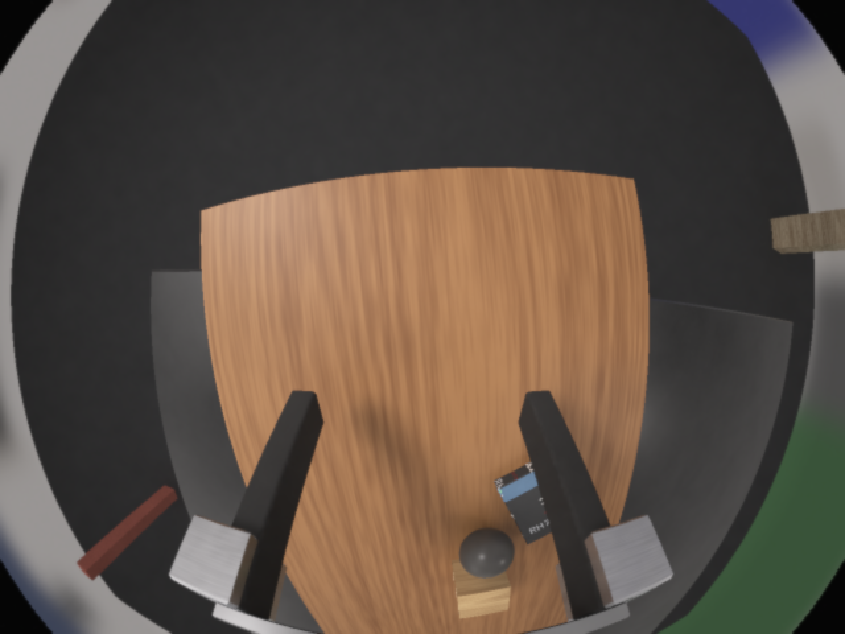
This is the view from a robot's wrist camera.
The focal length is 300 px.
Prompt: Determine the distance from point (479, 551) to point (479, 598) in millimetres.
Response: 55 millimetres

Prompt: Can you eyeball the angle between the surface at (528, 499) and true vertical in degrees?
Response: 90 deg

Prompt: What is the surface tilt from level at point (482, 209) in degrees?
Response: 0 deg

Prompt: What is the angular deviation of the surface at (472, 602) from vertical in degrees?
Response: 90 deg

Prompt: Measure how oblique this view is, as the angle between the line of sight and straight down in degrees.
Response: 5 deg

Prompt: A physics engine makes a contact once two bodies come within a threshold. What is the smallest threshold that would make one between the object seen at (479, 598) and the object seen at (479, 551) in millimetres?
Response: 7 millimetres

